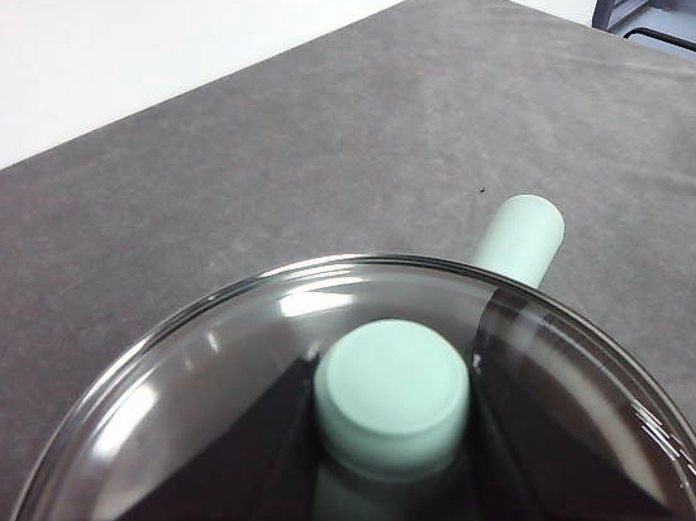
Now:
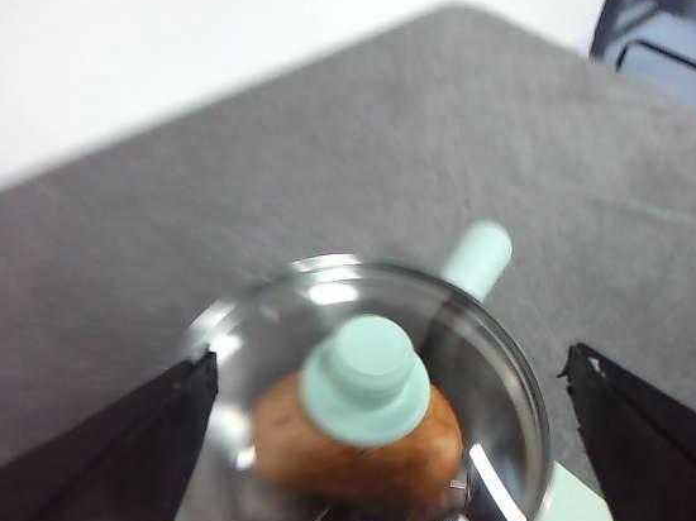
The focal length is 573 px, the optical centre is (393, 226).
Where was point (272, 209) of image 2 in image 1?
[249, 211]
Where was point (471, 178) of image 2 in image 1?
[484, 162]
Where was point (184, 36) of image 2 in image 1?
[135, 19]
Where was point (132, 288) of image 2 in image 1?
[72, 317]
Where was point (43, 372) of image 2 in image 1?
out of view
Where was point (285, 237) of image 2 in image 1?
[265, 242]
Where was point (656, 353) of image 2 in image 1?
out of view
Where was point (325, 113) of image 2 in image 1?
[309, 103]
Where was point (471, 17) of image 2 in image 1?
out of view
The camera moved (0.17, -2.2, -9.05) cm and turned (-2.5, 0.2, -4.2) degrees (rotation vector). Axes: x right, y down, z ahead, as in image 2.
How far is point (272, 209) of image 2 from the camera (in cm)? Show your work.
Match in image 1: (249, 211)
Lens distortion: small
Corrected for the turn = (249, 211) rotated by (2.5, -0.2, 4.2) degrees = (249, 175)
Shift in y = 175 - 209 = -34 px
Pixels from centre = 175 - 226 = -51 px
Depth = (focal length * move down - pixels from centre * move ahead) / shift = (573 * (-2.2) - (-51) * (-9.05)) / (-34) = (-1260.6 - 461.55) / (-34) = -1722.15 / (-34) = 50.7 cm
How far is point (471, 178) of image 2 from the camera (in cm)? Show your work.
Match in image 1: (484, 162)
Lens distortion: small
Corrected for the turn = (484, 162) rotated by (2.5, -0.2, 4.2) degrees = (488, 143)
Shift in y = 143 - 178 = -35 px
Pixels from centre = 143 - 226 = -83 px
Depth = (focal length * move down - pixels from centre * move ahead) / shift = (573 * (-2.2) - (-83) * (-9.05)) / (-35) = (-1260.6 - 751.15) / (-35) = -2011.75 / (-35) = 57.5 cm
